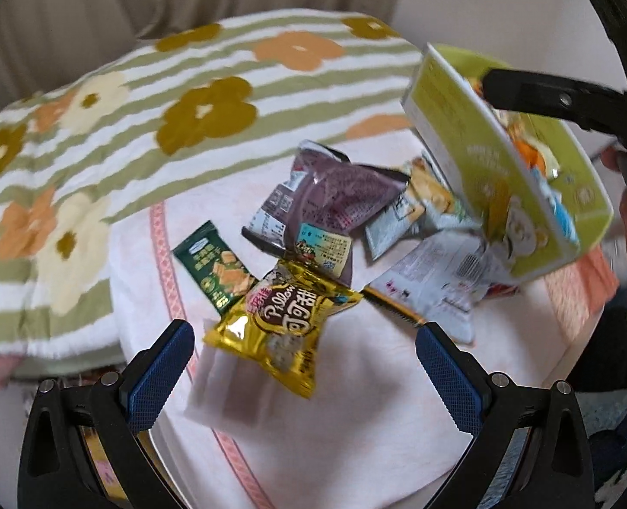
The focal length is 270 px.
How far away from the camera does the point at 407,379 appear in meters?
0.232

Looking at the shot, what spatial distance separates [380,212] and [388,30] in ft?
3.471

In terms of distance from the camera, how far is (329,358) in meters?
0.233

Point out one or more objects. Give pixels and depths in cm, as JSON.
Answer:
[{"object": "worktop", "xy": [349, 437], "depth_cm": 20.8}, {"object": "slippery gold bag", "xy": [287, 324], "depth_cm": 18.3}]

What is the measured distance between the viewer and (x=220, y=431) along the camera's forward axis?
197 mm

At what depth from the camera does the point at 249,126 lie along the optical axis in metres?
0.541

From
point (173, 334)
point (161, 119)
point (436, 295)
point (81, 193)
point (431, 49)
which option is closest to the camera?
point (173, 334)

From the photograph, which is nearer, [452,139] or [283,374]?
[283,374]

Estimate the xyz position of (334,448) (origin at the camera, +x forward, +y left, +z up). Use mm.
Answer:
(203, -21, -184)

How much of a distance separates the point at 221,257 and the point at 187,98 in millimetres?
573

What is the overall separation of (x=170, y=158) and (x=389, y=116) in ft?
1.665

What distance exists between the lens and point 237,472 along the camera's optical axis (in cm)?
18.4

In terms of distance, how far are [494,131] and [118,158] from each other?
2.302 ft

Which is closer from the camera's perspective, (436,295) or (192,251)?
(436,295)

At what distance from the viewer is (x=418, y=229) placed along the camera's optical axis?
24.0 centimetres

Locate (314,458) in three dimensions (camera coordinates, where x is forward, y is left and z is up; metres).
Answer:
(0.197, -0.003, -0.193)

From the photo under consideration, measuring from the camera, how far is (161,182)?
44.8 cm

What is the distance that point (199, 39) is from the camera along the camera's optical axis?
2.131 ft
